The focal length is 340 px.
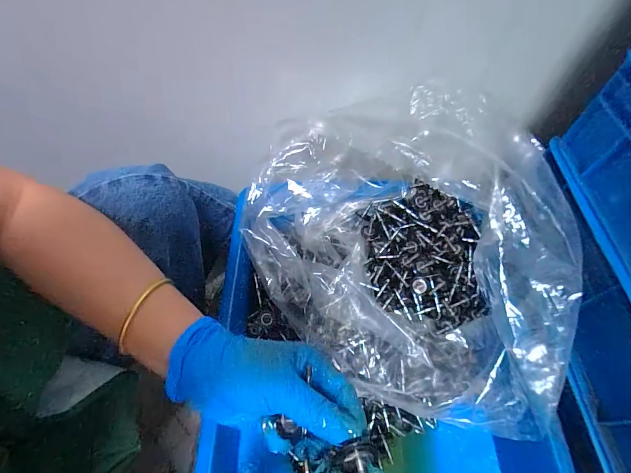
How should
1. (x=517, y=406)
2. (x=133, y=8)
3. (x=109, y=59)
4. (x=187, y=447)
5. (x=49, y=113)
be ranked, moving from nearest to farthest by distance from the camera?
(x=133, y=8), (x=517, y=406), (x=109, y=59), (x=49, y=113), (x=187, y=447)

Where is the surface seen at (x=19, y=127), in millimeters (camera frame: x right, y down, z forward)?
(-447, -165, 491)

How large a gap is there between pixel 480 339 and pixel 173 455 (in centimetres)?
56.9

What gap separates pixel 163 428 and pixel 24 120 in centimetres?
56.8

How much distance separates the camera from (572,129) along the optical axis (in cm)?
38.7

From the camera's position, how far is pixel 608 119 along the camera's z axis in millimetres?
347

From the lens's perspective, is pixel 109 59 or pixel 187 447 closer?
pixel 109 59

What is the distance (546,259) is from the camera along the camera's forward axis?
32.3 centimetres

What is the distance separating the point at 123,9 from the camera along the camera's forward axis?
0.321 m

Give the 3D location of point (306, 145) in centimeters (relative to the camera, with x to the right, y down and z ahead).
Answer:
(-1.4, -13.1, 47.9)

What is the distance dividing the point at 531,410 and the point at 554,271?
142mm

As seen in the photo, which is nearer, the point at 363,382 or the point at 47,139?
the point at 363,382

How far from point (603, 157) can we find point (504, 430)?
0.294 m

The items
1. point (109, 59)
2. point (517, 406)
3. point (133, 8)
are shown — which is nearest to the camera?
point (133, 8)

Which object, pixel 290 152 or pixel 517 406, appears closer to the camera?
pixel 517 406

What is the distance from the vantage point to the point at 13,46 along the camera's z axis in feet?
1.292

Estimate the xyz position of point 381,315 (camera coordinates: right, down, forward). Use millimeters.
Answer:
(83, 100, 440)

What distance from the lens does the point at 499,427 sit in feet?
1.195

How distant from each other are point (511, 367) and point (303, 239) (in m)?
0.279

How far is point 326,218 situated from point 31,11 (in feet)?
1.390

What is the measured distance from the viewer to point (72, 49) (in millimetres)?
394

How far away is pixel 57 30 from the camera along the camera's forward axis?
37.2 centimetres

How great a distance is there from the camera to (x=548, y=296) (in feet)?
1.059
